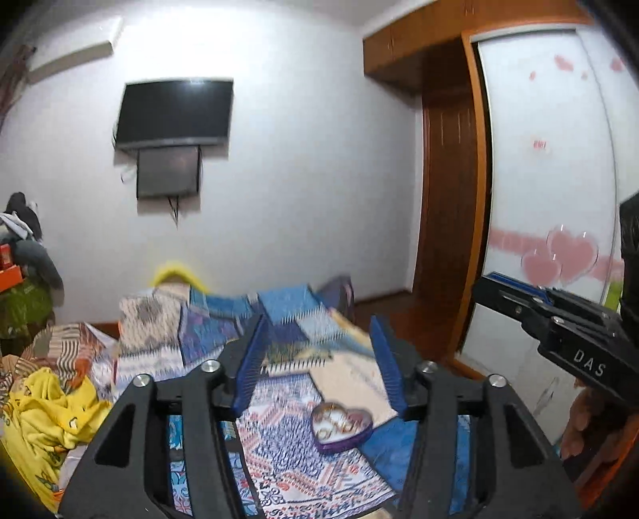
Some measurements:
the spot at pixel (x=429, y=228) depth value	208.3 cm
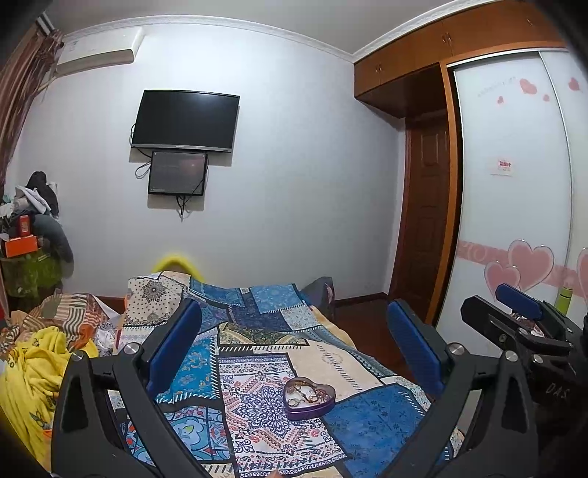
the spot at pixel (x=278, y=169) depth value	165.8 cm
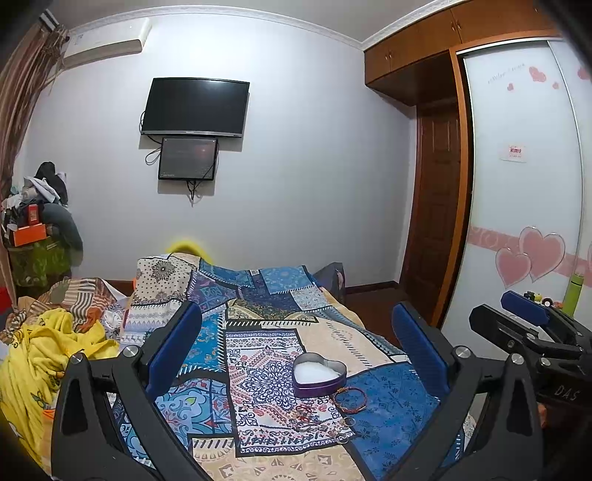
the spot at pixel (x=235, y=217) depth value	159.5 cm
